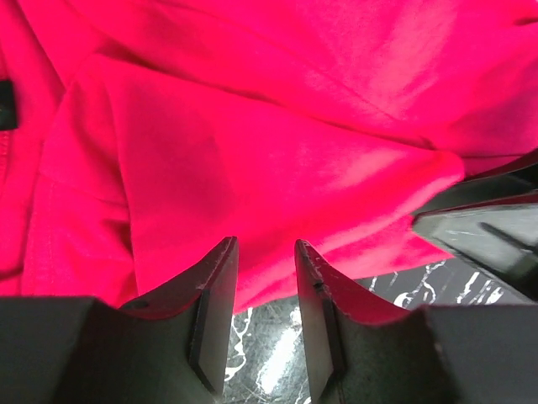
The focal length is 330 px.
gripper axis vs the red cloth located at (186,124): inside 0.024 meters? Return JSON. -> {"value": false}
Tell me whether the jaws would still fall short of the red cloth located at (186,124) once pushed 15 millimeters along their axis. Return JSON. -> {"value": true}
